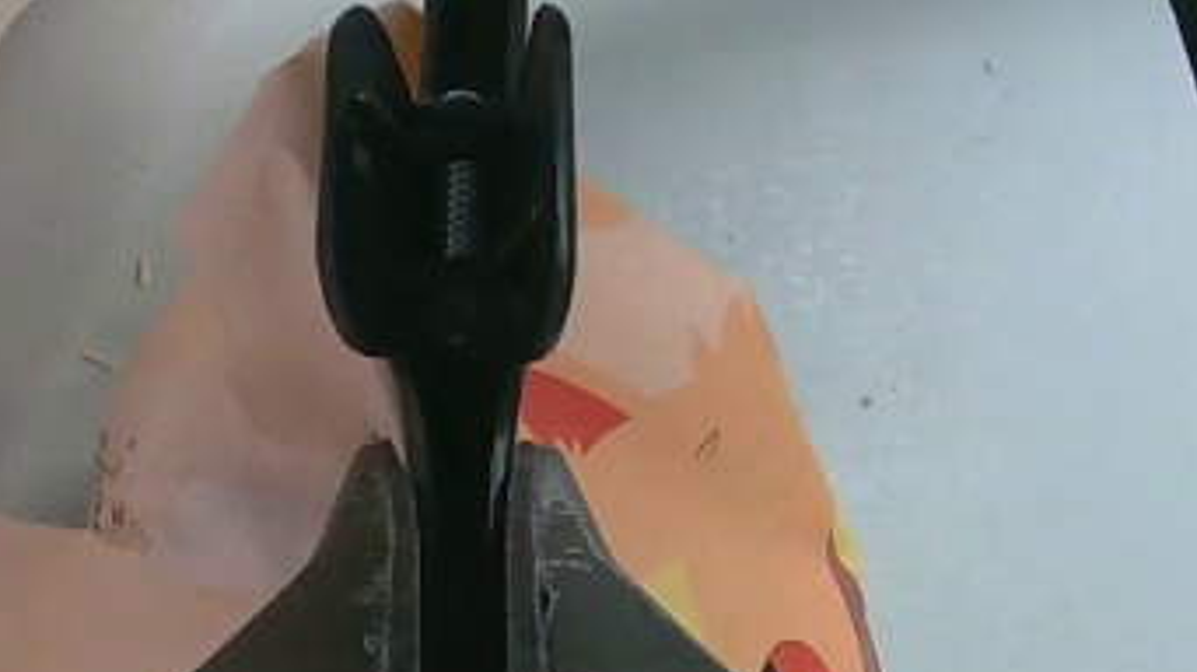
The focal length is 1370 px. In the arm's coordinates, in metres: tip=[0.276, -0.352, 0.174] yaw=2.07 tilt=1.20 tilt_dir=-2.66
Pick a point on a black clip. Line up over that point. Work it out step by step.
Black clip: pixel (449, 187)
Where the gripper would land: (470, 449)
Error right in the image ≈ -0.003 m
Error up in the image ≈ 0.023 m
Image right, in the arm's axes = (cos(yaw), sin(yaw)) = (cos(2.07), sin(2.07)) = (-0.479, 0.878)
Image up, in the arm's axes = (-sin(yaw), cos(yaw)) = (-0.878, -0.479)
Move = error right · image right + error up · image up = -0.003 · (-0.479, 0.878) + 0.023 · (-0.878, -0.479) = (-0.019, -0.014) m
Goal = tip + move = (0.276, -0.352) + (-0.019, -0.014) = (0.257, -0.366) m
Length of the move = √((-0.019)² + (-0.014)²) = 0.024 m
Lined up before the move (within 0.02 m)? 0.024 ≥ 0.02, so no
